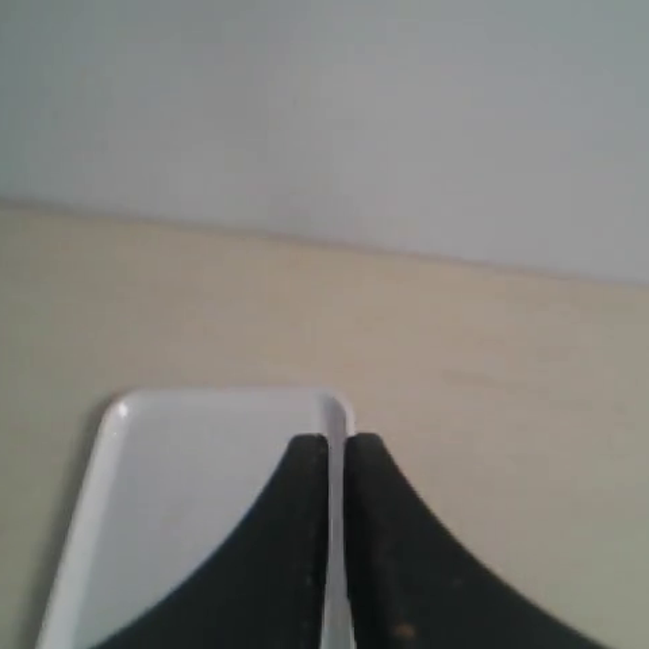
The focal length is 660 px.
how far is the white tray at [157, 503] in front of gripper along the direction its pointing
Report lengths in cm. 30.0 centimeters.
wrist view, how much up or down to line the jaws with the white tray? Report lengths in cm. 23.2 centimeters down.
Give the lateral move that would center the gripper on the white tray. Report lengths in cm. 12.2 centimeters left.
